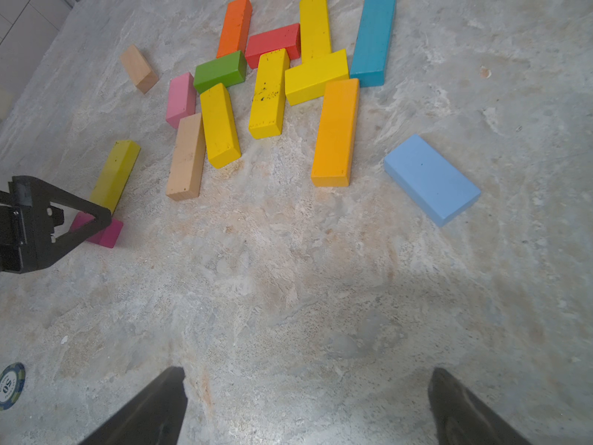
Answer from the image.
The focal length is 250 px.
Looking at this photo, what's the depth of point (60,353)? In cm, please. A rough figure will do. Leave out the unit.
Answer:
25
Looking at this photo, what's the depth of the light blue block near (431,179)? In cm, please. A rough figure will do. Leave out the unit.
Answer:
17
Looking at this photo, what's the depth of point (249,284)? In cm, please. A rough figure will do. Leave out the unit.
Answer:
21
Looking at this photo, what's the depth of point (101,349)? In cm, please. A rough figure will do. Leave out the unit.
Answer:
24
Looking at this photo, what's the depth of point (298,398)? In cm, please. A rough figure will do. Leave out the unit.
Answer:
16
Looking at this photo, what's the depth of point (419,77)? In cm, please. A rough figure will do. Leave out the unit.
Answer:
22
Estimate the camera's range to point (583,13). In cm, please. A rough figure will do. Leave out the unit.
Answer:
19
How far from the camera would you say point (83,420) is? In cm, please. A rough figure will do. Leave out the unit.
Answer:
22
